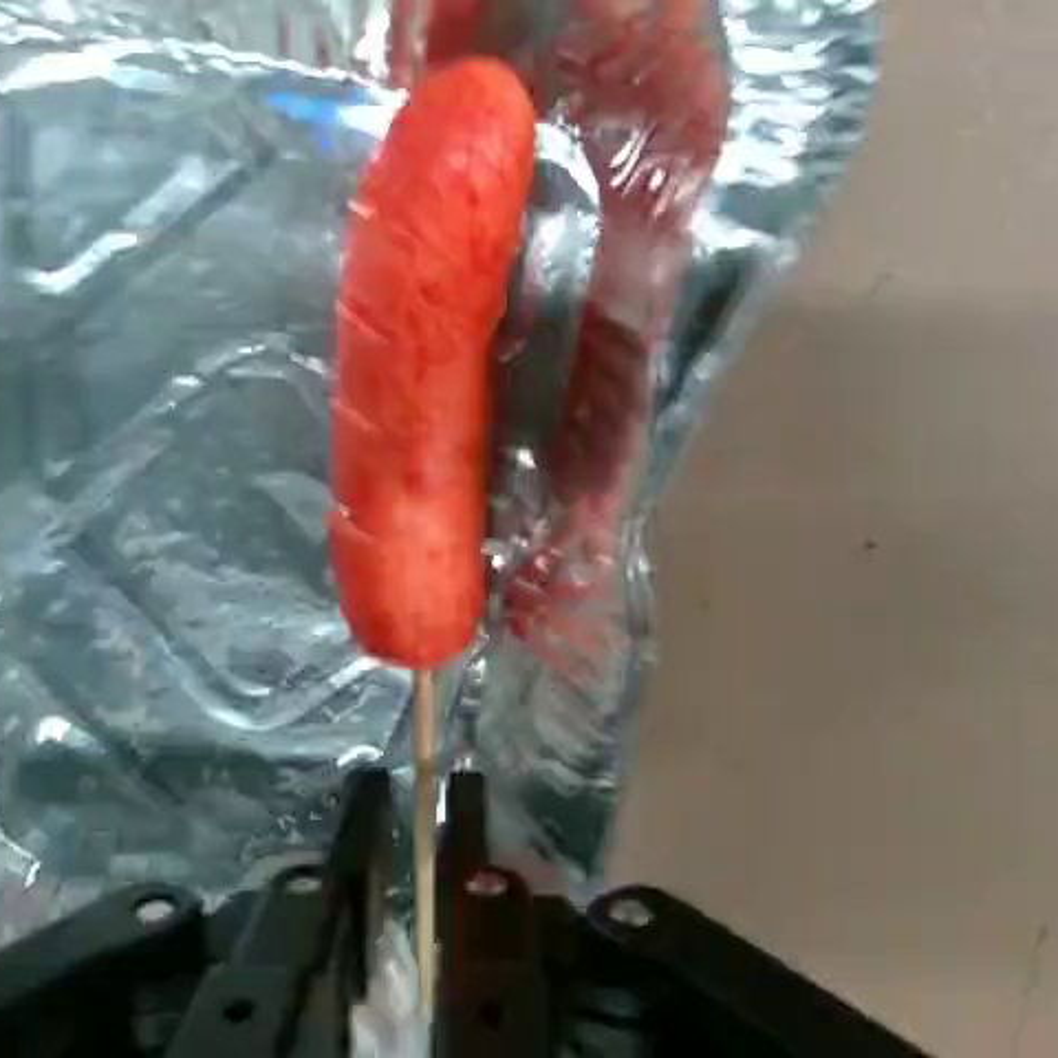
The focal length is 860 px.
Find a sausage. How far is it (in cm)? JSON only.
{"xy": [441, 203], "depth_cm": 11.1}
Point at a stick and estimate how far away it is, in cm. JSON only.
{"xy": [426, 706], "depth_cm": 16.2}
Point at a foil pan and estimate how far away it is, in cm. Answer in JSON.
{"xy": [62, 671], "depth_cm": 18.0}
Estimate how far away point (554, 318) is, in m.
0.144
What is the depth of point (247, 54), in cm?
13.6
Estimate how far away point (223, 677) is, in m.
0.177
